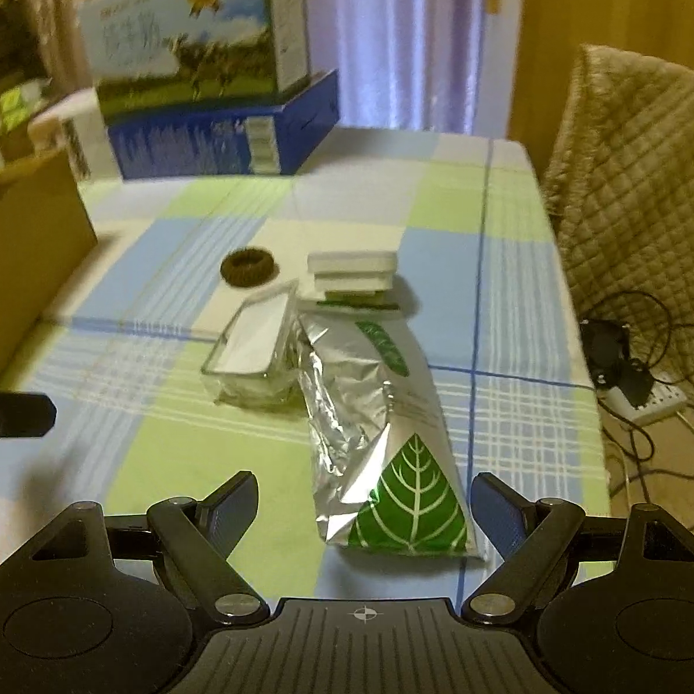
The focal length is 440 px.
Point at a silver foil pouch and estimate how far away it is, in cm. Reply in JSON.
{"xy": [386, 477], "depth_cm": 20.9}
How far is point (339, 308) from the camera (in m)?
0.301
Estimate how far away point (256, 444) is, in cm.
26.7
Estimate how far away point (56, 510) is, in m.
0.231
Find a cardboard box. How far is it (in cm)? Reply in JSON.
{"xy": [250, 139], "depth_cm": 45.7}
